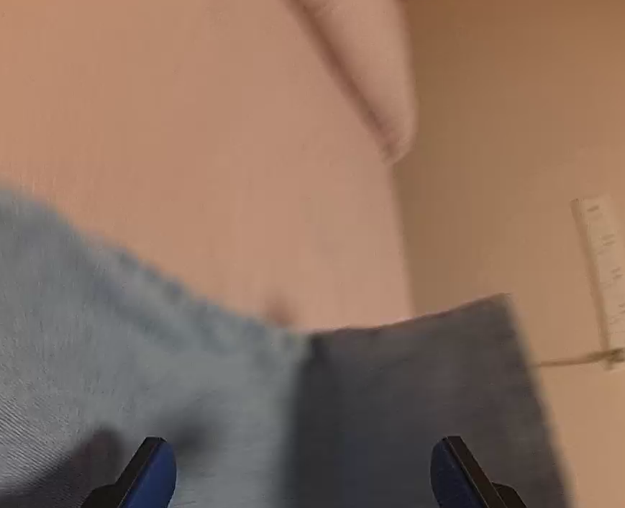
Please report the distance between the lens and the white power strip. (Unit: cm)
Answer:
87.2 centimetres
